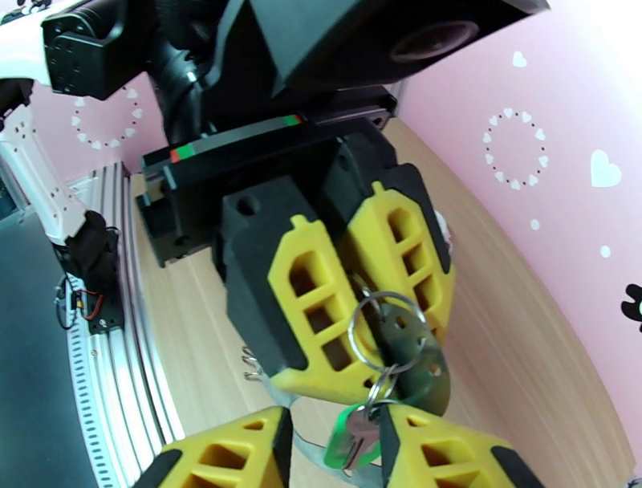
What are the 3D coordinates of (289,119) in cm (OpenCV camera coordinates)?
(-1.3, -4.1, 9.7)

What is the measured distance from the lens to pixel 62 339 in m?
0.389

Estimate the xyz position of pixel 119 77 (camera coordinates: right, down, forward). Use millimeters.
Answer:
(-106, -87, 122)

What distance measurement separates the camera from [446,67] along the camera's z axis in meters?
0.688

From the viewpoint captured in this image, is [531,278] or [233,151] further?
[531,278]

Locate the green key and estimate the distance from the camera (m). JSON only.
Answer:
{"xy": [353, 437], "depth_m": 0.096}

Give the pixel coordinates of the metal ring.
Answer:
(385, 333)

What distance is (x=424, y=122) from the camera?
82.6cm

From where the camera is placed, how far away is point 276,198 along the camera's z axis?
0.088 metres

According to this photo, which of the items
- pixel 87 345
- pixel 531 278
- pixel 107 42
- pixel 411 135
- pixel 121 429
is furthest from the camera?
pixel 411 135

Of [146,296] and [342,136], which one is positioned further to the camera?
[146,296]

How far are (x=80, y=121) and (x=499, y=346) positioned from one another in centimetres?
93.6

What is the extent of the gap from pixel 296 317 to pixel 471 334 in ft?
1.658

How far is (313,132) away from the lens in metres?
0.097

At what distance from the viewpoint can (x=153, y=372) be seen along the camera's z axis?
0.404 meters

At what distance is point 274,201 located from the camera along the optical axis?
0.087m

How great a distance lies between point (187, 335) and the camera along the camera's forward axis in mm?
446

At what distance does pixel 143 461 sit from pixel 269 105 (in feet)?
1.502

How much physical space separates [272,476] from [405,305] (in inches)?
2.40
